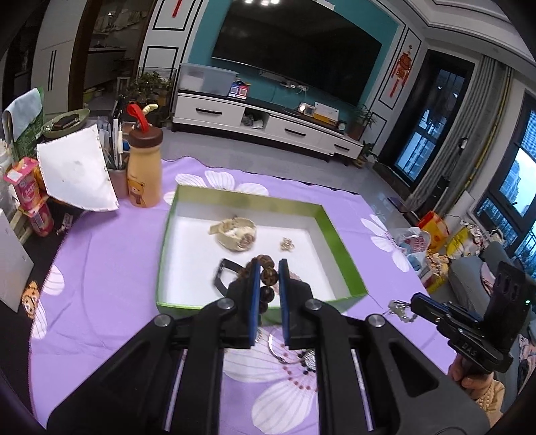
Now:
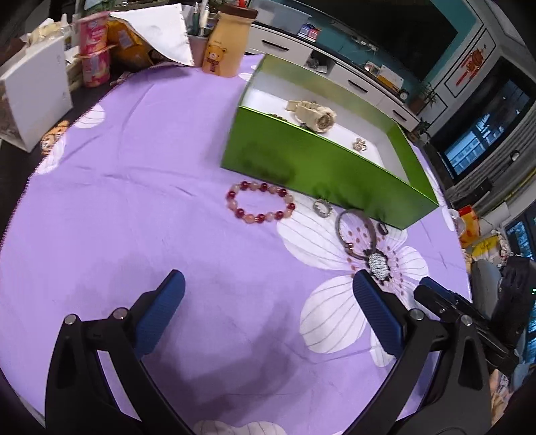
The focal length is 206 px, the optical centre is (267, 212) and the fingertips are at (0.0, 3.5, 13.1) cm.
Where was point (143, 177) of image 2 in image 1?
[115, 344]
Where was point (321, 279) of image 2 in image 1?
[262, 388]
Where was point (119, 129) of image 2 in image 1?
[80, 296]
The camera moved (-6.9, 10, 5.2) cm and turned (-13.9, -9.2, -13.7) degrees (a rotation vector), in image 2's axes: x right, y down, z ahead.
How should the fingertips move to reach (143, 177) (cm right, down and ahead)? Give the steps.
Same point in image 1: (115, 344)
Lens distortion: too large to triangulate
Depth ≈ 16.0 cm
Right of the camera ≈ -11.3 cm
Down from the camera ≈ -3.1 cm
From the fingertips = (right, down, depth) − fingertips = (-11.3, -3.1, 16.0) − (0.0, 3.5, 13.1) = (-11.3, -6.6, 2.9) cm
Is that point where the fingertips would close? no
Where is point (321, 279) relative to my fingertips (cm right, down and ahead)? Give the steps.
Same point in image 1: (262, 388)
Lens distortion: too large to triangulate
Depth ≈ 17.7 cm
Right of the camera ≈ 4.9 cm
Down from the camera ≈ 6.1 cm
From the fingertips = (right, down, depth) − fingertips = (4.9, 6.1, 17.7) − (0.0, 3.5, 13.1) = (4.9, 2.6, 4.6) cm
Is that point where the fingertips would close? no
